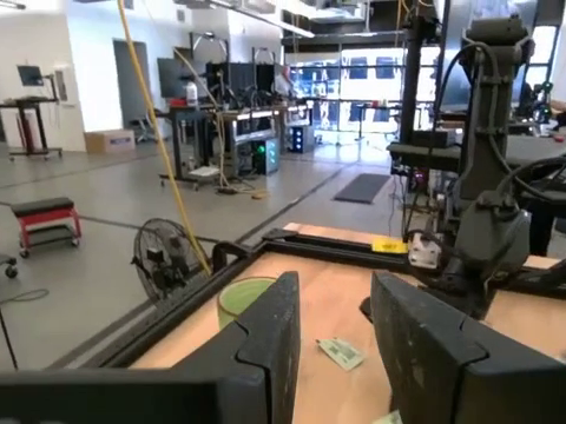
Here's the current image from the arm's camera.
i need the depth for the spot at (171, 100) 4.64 meters.
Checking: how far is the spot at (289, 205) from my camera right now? 4.06 meters.
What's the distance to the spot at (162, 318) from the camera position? 0.53 meters.
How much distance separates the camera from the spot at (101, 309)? 2.19 meters.
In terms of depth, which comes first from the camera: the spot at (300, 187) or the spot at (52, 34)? The spot at (300, 187).
